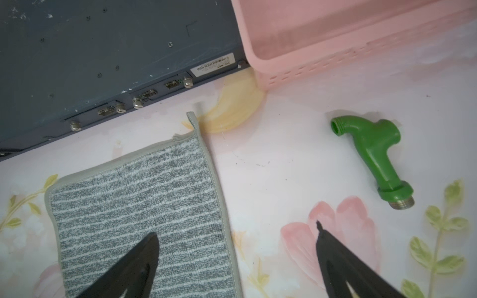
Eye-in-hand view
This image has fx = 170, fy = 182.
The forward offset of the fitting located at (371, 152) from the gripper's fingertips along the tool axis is 9.3 cm.
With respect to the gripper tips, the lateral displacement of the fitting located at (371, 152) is 14.1 cm to the right.
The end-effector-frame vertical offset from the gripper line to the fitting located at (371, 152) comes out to 0.5 cm up.
